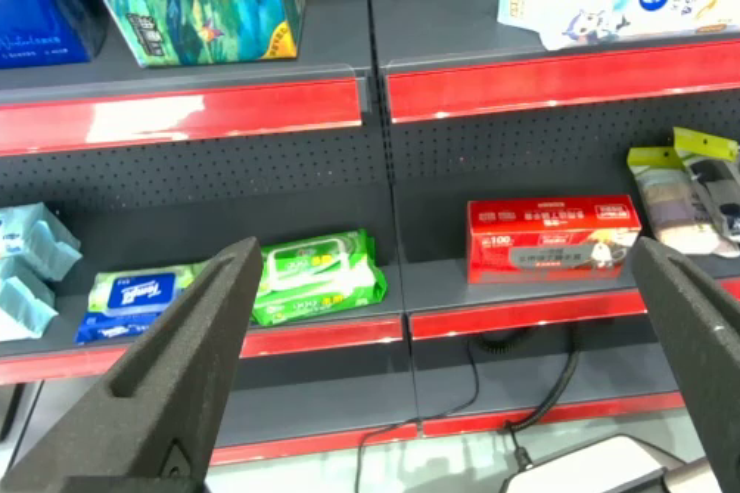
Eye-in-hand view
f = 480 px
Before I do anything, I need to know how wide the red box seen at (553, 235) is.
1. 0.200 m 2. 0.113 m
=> 2.
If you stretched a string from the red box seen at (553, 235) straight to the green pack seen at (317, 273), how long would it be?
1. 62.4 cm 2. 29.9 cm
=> 2.
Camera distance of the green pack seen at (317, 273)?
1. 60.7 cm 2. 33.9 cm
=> 1.
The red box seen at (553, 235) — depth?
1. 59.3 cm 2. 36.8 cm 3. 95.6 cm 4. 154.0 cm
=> 1.
